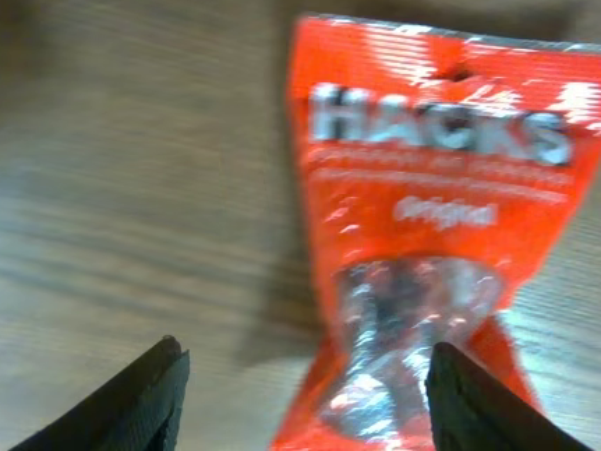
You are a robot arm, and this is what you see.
1. How far is the packet at 455,123 from my fingertips? Give it in millimetres. Return JSON.
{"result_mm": 95}
